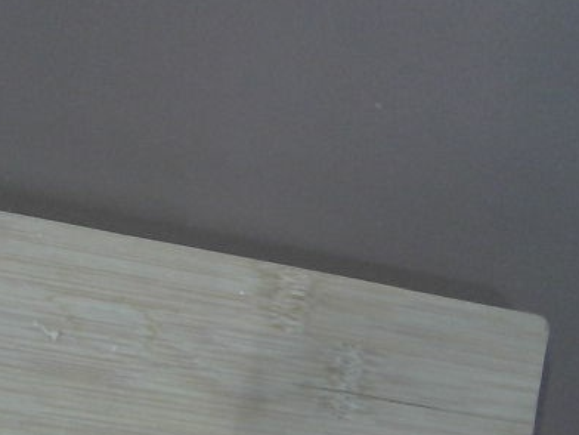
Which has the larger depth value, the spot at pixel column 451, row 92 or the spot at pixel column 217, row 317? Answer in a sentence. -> Between the spot at pixel column 451, row 92 and the spot at pixel column 217, row 317, the more distant from the lens is the spot at pixel column 451, row 92.
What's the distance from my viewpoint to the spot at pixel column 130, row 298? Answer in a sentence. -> The camera is separated from the spot at pixel column 130, row 298 by 19.0 centimetres.
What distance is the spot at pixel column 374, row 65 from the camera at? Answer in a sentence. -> In this image, the depth of the spot at pixel column 374, row 65 is roughly 22.5 centimetres.
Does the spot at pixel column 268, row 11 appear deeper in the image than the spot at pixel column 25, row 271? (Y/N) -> Y.
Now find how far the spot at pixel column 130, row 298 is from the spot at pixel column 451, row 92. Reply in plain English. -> Straight-line distance, the spot at pixel column 451, row 92 to the spot at pixel column 130, row 298: 12.3 centimetres.
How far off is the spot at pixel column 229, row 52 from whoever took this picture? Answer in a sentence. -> The depth of the spot at pixel column 229, row 52 is 21.5 centimetres.
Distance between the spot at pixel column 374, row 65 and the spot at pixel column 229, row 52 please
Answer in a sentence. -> Going straight from the spot at pixel column 374, row 65 to the spot at pixel column 229, row 52 covers 4.7 centimetres.
